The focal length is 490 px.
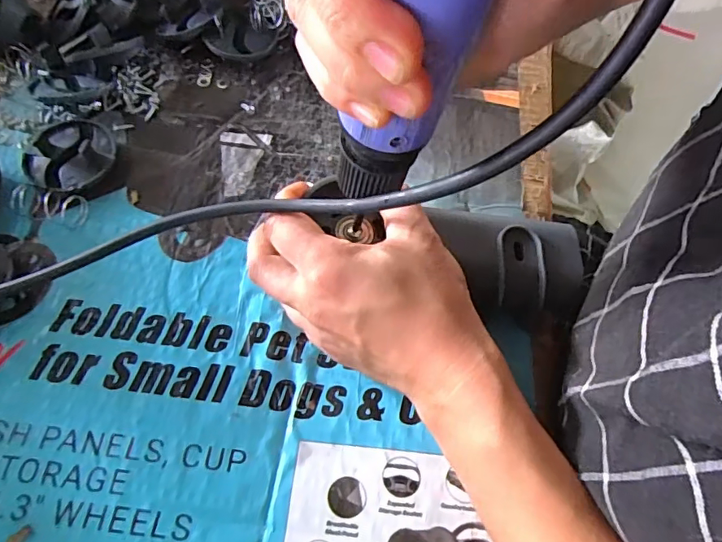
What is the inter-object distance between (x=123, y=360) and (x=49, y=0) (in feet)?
1.08

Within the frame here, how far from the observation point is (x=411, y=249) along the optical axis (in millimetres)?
237

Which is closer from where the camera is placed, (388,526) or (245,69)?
(388,526)

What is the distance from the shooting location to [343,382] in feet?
0.92

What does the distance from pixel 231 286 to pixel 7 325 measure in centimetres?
12.7

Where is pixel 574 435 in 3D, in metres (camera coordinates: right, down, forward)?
(0.095, 0.074, 0.220)

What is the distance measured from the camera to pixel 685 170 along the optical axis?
19.8 centimetres

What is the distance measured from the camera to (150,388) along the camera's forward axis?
0.27 meters

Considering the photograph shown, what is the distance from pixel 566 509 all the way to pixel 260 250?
18.5 cm

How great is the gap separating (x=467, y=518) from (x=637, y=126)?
2.722 ft

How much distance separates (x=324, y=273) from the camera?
22.7 centimetres

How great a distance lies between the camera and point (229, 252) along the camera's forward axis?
0.31 m

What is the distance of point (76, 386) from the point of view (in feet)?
0.88

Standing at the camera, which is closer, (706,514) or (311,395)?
(706,514)

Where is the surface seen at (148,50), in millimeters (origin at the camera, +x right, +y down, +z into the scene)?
(-166, -172, 385)

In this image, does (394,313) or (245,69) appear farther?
(245,69)

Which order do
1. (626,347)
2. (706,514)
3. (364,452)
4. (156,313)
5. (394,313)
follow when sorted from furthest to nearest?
1. (156,313)
2. (364,452)
3. (394,313)
4. (626,347)
5. (706,514)

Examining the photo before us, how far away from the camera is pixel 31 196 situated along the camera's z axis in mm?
310

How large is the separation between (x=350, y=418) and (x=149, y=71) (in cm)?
29.9

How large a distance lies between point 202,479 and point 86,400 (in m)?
0.08

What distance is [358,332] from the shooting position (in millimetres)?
233

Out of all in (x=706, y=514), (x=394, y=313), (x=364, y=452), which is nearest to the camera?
(x=706, y=514)

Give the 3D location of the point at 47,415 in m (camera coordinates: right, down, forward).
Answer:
(-0.166, 0.076, 0.261)
